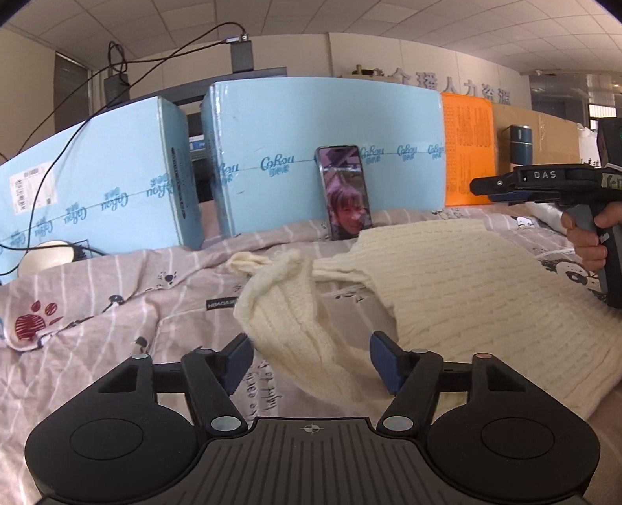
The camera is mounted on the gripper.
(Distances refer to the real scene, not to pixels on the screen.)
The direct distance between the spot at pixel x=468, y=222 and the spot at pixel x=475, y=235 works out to 4.2 cm.
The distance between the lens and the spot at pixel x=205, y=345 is 23.7 cm.
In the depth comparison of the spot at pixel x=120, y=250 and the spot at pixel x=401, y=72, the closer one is the spot at pixel x=120, y=250.
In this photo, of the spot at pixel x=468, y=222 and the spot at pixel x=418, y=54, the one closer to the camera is the spot at pixel x=468, y=222.
